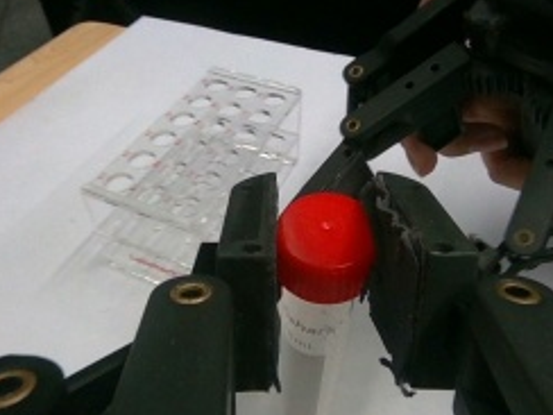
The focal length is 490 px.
Give me the range from the camera to the point at (320, 30).
=> I'd say 99.1 cm.
What's the camera's distance to the tube at (313, 345)?
=> 10.3 cm from the camera.
Distance of the point at (377, 153) from the lens?
=> It's about 18.4 cm away.
Of the point at (406, 53) and the point at (114, 146), is the latter farther from the camera? Write 1 for yes and 0 for no.
=> 1
How far into the scene is the point at (343, 166), counting from the camera?
=> Around 17.5 cm.
How far is the point at (112, 345) from where the picture was taken?
=> The point at (112, 345) sits about 30.1 cm away.
depth of the point at (481, 404)
=> Close to 7.2 cm.
